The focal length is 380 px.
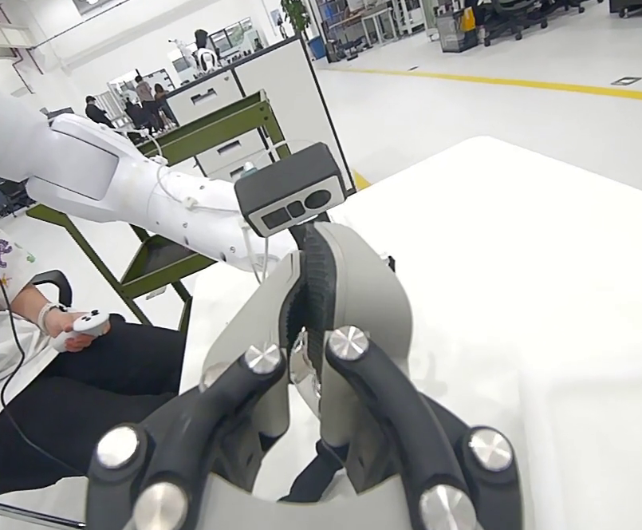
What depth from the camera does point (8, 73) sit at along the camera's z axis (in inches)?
192.52

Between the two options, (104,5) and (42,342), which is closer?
(42,342)

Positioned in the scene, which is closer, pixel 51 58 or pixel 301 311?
pixel 301 311

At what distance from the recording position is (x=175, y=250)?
1.310 meters

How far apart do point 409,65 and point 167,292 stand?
11.620 ft

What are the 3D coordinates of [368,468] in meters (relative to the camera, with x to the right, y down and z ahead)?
(0.009, 0.044, 0.083)

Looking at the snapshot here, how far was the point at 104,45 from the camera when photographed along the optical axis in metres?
5.039

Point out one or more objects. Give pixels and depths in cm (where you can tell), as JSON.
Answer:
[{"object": "table", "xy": [543, 227], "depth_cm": 43.6}, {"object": "key", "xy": [302, 363]}]

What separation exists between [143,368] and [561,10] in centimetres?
502.3

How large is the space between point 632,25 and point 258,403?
3904 mm

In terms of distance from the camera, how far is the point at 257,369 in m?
0.081

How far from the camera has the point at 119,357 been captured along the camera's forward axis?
0.756 meters

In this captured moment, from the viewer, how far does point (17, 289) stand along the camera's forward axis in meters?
0.750

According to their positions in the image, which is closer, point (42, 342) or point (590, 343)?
point (590, 343)

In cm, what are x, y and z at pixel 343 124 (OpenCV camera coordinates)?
(16.4, -124.9, 336.3)

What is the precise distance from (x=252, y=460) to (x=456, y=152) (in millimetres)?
682

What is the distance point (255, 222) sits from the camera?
228 mm

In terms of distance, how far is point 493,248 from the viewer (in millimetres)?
445
